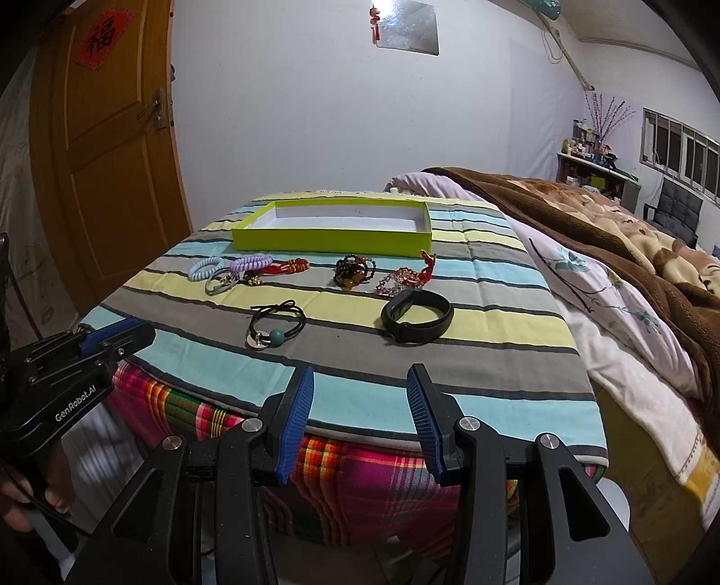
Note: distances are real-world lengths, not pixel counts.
A straight line from the spot at (x=349, y=391) to the spot at (x=310, y=483) would be 7 cm long.
The camera's distance to the spot at (x=450, y=154) comes out to 150 cm.
The depth of the spot at (x=172, y=137) is 78 cm.
Relative to the camera, the spot at (x=349, y=391) sits at a depth of 18 cm.
Relative to the spot at (x=310, y=483), the spot at (x=271, y=200) is further back by 48 cm.
Looking through the camera, the spot at (x=134, y=271) is about 105 cm away.
